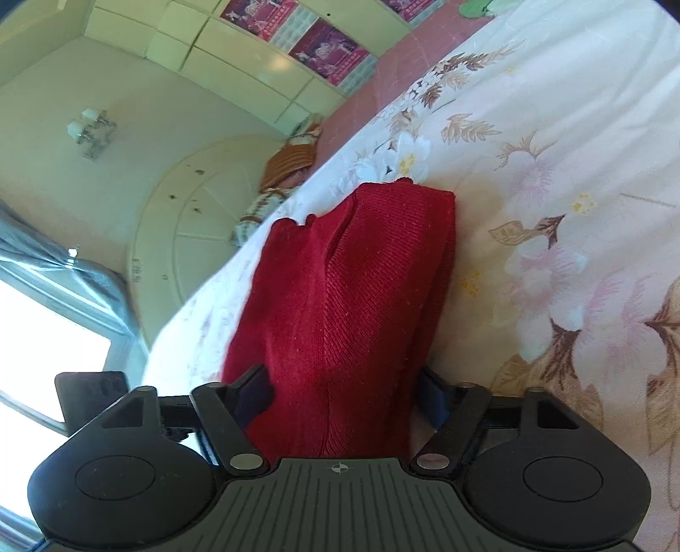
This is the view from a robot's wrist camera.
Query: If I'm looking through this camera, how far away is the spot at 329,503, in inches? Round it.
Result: It's 2in away.
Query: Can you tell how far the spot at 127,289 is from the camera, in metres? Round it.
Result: Approximately 1.14m.
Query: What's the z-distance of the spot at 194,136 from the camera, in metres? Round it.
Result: The camera is 1.74m from the spot at 194,136.
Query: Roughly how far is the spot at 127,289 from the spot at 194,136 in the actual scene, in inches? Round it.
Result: I'd say 47in.
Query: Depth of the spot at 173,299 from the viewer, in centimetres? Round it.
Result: 128cm from the camera.
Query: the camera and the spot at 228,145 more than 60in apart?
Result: yes
